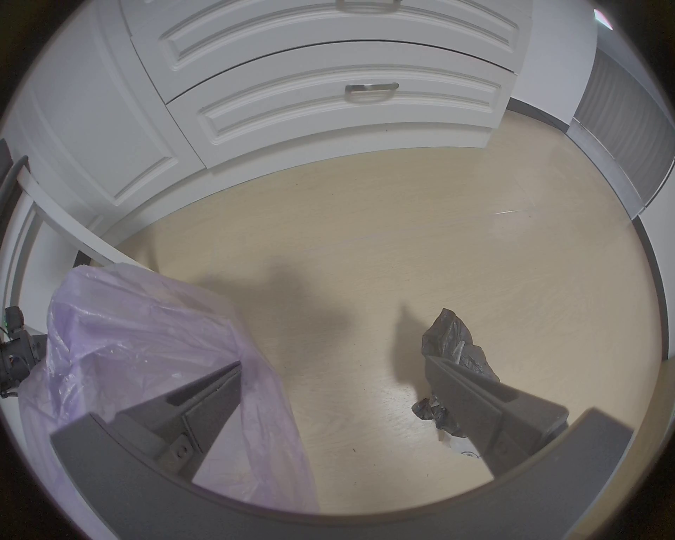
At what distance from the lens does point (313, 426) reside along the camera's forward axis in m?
0.202

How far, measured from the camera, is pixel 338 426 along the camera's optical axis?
199 millimetres

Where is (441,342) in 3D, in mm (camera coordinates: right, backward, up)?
(101, -154, -69)

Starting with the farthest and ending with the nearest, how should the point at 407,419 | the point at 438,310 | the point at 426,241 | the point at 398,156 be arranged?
the point at 398,156, the point at 426,241, the point at 438,310, the point at 407,419

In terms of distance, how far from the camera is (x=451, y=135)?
0.370m

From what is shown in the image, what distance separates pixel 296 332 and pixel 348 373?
0.317 ft

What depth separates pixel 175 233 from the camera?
386 millimetres

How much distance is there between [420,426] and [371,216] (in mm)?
349

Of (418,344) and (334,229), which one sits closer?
(418,344)

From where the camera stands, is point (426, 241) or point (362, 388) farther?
point (426, 241)

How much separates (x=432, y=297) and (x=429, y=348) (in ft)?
0.371

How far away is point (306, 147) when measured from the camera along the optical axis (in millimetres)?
376

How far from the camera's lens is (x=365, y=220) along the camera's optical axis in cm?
33.0

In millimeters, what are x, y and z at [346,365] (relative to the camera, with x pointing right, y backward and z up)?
(14, -236, -131)

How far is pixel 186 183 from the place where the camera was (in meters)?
0.363

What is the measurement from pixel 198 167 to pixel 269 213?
0.750 feet

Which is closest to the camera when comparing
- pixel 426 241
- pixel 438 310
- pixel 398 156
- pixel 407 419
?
pixel 407 419

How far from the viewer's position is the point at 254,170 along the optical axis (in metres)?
0.399

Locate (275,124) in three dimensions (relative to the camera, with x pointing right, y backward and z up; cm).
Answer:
(-12.6, -30.0, 30.0)

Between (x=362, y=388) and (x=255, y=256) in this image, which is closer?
(x=362, y=388)

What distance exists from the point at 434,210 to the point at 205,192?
0.570 m

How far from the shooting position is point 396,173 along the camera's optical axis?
376 mm

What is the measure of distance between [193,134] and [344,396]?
1.813 feet
